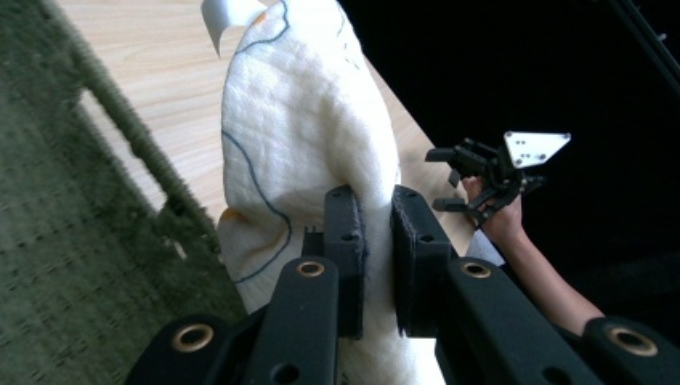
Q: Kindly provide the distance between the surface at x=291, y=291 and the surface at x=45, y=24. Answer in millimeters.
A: Roughly 207mm
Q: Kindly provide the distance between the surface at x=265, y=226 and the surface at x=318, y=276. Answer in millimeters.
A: Roughly 61mm
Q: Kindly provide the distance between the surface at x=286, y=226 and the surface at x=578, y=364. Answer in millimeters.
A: Roughly 91mm
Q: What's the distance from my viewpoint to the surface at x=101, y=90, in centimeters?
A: Roughly 17.2cm
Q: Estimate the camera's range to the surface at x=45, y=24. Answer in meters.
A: Roughly 0.176m
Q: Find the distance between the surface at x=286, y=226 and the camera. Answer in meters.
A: Roughly 0.122m
